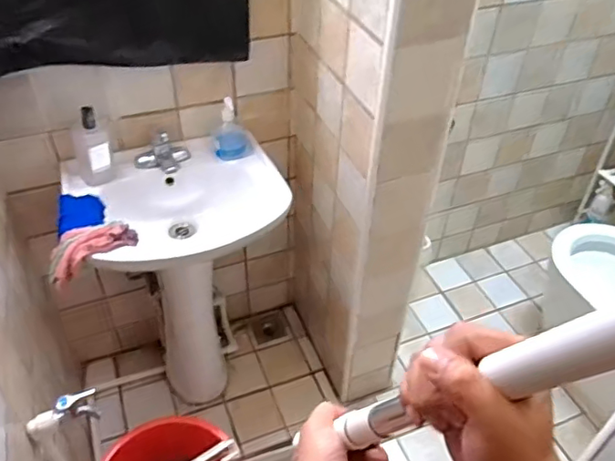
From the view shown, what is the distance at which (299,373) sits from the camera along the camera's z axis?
6.163 ft

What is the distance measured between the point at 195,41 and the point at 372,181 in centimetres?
52.6

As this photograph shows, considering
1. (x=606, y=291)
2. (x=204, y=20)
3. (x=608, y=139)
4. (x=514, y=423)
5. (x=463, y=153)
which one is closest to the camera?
(x=514, y=423)

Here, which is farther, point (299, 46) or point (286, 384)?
point (286, 384)

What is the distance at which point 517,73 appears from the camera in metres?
1.819

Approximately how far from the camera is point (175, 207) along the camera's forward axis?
1.431 m

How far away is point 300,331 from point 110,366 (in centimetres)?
65.4

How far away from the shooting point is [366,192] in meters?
1.258

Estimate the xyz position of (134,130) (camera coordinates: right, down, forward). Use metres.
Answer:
(-0.434, -0.251, 1.387)

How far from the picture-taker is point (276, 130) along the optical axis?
155.9 centimetres

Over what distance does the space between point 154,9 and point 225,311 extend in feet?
3.501

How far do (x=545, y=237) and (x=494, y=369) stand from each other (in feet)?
7.523

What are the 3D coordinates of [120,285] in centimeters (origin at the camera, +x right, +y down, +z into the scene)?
(-57.7, 17.1, 170.8)

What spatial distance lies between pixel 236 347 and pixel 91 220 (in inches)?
32.87

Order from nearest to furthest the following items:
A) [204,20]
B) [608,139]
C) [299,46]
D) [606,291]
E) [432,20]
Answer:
[432,20]
[204,20]
[299,46]
[606,291]
[608,139]

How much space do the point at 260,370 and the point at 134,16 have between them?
117.3 cm

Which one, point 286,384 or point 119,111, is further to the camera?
point 286,384

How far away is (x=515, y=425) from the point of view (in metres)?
0.305

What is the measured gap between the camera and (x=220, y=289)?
6.302 feet

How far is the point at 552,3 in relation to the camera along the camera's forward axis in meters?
1.685

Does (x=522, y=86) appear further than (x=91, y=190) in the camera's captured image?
Yes

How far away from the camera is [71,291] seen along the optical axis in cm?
169.3

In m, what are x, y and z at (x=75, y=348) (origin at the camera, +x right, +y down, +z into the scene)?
(-0.746, 0.379, 1.774)
